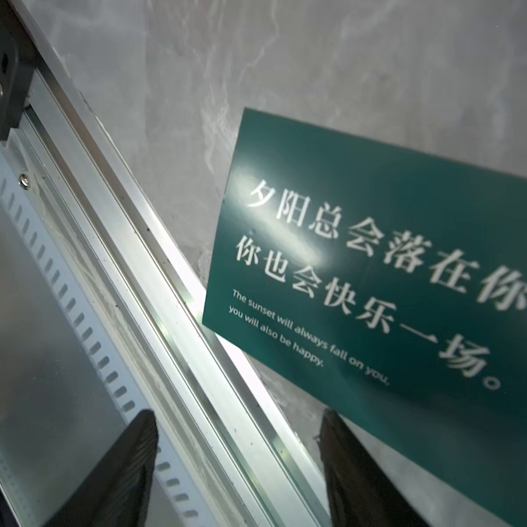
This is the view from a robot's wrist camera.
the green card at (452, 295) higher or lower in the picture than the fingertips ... Higher.
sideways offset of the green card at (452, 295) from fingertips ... Right: 6.4 centimeters.
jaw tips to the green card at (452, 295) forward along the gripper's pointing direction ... 1.3 centimeters.
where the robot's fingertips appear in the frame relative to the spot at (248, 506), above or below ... Above.
